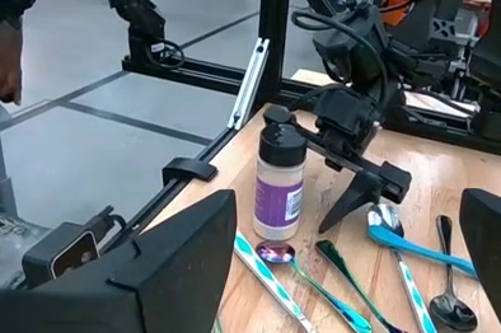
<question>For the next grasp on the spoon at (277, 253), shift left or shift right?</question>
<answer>left</answer>
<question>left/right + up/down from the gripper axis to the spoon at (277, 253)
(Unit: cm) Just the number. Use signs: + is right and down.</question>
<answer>[-3.9, 18.7]</answer>
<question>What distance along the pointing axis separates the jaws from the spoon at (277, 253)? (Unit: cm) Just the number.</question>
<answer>22.9</answer>
